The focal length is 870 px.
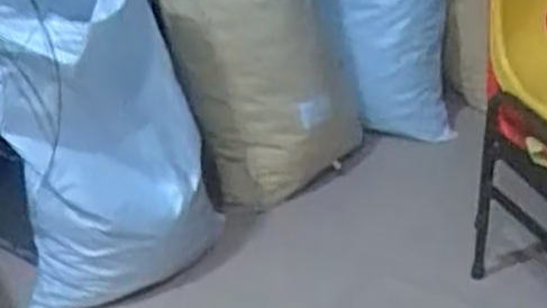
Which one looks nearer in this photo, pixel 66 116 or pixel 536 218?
pixel 536 218

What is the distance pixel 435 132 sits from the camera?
7.271 feet

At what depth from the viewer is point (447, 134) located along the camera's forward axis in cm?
220.7

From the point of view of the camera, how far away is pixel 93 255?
163.1cm

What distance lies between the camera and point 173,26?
193.9 cm

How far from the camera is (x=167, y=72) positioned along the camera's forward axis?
1.850m

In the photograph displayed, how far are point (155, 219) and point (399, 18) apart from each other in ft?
3.078

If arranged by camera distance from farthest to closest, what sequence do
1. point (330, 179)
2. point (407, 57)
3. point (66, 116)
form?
point (407, 57) > point (330, 179) > point (66, 116)

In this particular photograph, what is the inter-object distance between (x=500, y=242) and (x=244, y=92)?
25.98 inches

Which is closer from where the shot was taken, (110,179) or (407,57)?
(110,179)

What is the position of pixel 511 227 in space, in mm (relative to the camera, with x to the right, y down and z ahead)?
(429, 133, 1558)

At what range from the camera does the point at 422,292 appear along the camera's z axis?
161.5 centimetres

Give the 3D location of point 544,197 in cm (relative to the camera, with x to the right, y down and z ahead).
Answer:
(43.8, 7.0, 139.8)

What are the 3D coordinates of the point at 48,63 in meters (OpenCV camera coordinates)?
(-0.367, -0.148, 1.436)

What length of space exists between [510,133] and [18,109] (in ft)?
2.686

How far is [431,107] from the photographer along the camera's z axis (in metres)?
2.177

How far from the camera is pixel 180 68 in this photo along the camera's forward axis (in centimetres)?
196.3

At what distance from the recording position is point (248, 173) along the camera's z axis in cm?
195.3

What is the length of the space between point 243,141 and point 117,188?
0.437 meters

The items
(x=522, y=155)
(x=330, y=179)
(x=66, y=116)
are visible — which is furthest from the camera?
(x=330, y=179)

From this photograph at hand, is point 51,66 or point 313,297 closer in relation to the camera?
point 51,66

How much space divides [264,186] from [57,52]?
2.130ft

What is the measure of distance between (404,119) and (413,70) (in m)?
0.150
